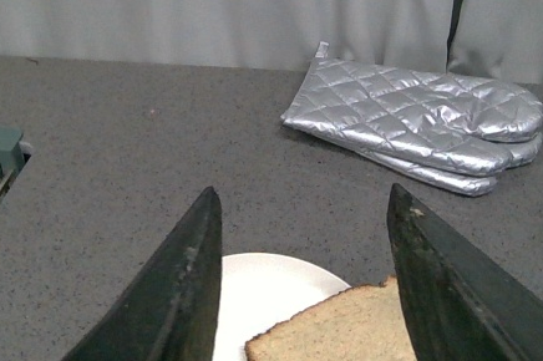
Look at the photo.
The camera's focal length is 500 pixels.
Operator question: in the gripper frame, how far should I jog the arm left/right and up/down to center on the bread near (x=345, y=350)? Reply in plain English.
The alignment correction needed for the bread near (x=345, y=350) in the gripper frame is 51mm to the right and 226mm down.
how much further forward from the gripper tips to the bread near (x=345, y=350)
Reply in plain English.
Along where the gripper points, the separation between its tips and the bread near (x=345, y=350) is 118mm.
